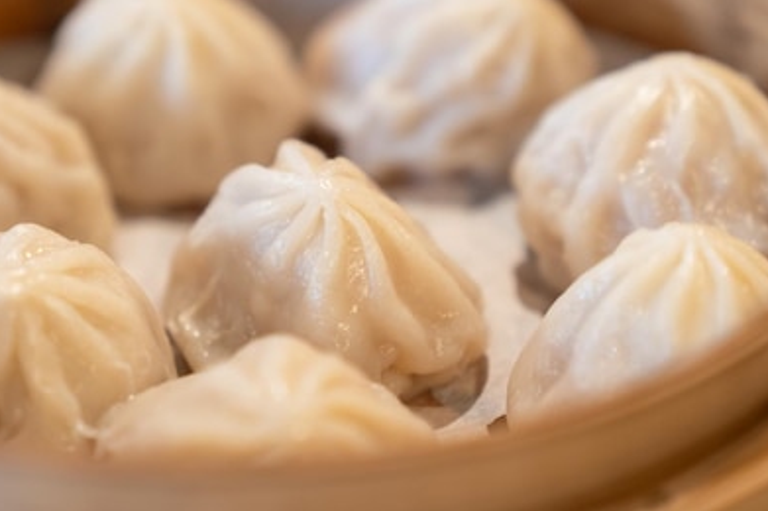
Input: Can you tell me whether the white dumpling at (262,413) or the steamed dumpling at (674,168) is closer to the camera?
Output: The white dumpling.
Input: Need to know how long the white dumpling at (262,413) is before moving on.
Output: 4.4 centimetres.
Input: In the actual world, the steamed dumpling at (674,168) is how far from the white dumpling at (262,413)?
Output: 10.5 centimetres.
